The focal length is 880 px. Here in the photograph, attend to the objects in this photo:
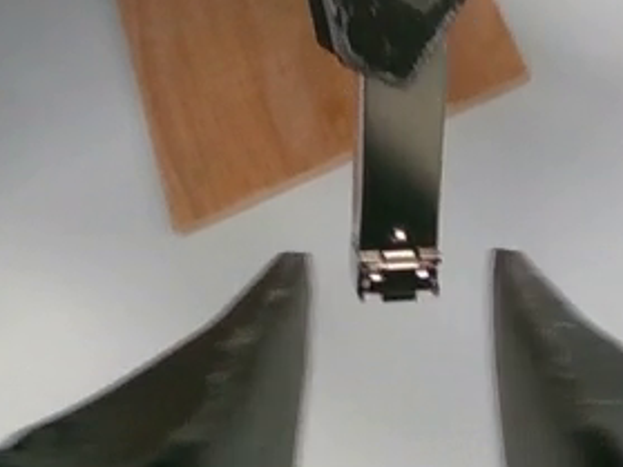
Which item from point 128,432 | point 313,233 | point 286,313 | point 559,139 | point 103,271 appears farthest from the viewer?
point 103,271

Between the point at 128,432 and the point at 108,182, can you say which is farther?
the point at 108,182

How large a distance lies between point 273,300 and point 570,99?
1.230ft

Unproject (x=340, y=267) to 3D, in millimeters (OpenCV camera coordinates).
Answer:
(17, 18, 481)

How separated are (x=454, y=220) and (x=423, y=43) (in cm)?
34.0

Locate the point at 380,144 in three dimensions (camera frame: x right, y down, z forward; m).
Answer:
(0.011, -0.014, 0.138)

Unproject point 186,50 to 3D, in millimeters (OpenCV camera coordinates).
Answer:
(-75, -112, 536)

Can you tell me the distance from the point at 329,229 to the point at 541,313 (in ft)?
1.241

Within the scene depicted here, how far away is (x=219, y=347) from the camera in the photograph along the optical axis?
105 mm

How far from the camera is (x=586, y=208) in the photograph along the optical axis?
17.40 inches

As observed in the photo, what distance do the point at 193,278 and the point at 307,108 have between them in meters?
0.116

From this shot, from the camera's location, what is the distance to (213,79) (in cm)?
52.5

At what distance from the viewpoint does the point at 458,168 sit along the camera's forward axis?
0.470 m

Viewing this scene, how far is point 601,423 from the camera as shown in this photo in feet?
0.251

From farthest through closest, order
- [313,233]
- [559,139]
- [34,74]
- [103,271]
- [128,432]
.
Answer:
[34,74], [103,271], [313,233], [559,139], [128,432]

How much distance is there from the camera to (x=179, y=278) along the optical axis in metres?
0.512

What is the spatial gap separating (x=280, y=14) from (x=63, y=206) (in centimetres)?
17.7

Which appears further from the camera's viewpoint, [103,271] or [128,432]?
[103,271]

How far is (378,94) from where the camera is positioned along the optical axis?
0.137 metres

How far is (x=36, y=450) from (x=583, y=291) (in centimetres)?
39.3

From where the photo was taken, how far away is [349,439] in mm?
459

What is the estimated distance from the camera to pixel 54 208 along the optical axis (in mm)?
553

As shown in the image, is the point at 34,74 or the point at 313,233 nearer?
the point at 313,233
